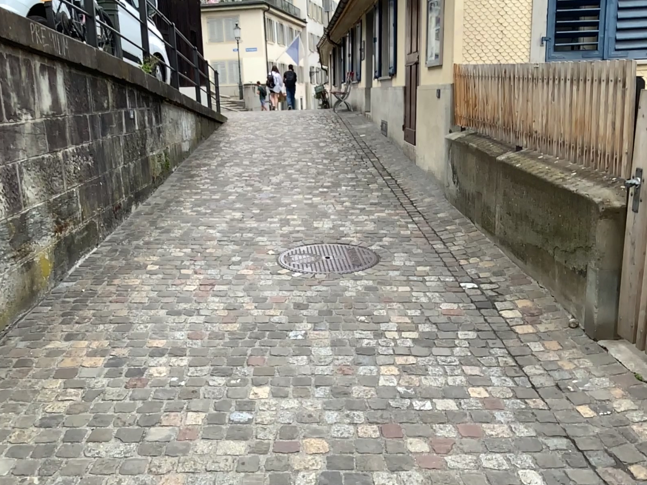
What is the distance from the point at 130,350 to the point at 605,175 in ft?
8.30

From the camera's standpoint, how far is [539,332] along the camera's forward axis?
3.38 metres

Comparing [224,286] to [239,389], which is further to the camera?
[224,286]

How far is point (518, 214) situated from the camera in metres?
4.28

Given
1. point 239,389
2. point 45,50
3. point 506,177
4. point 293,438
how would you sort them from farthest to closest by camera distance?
point 506,177 > point 45,50 > point 239,389 > point 293,438

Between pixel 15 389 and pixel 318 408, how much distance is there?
52.8 inches

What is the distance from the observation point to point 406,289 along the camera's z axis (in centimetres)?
399

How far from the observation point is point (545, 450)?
2.41 metres

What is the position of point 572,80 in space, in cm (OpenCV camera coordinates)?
(135, -87, 357)

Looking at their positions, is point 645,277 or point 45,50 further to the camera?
point 45,50

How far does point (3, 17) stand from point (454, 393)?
9.64 feet

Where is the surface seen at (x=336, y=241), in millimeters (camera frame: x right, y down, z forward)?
(99, -7, 4999)

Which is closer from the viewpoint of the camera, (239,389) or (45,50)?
(239,389)

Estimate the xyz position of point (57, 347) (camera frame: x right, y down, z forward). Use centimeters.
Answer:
(-134, 53, 322)

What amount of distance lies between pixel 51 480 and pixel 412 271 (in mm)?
2677

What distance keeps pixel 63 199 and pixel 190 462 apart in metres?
2.56

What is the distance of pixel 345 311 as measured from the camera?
12.0 ft

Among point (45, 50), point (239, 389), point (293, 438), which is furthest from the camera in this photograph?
point (45, 50)

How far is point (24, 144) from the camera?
12.0ft

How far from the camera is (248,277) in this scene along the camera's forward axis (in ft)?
13.8

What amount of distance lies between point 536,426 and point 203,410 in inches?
52.3

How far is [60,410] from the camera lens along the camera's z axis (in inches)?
104

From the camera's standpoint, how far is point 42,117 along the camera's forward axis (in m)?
3.94
